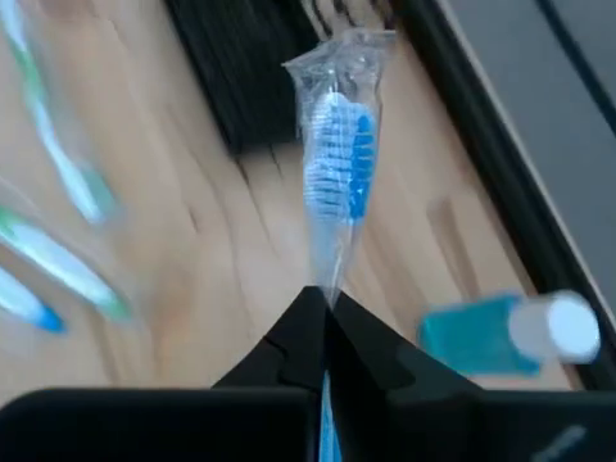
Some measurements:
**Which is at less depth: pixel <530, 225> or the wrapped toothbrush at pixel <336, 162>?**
the wrapped toothbrush at pixel <336, 162>

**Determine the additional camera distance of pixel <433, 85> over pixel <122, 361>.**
approximately 9.5cm

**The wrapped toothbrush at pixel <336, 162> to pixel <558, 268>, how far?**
approximately 21.8cm

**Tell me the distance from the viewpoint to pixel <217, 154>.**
approximately 23.8cm

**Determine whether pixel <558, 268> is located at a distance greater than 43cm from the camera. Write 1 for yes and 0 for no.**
0

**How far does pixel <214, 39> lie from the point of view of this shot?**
approximately 24.2cm

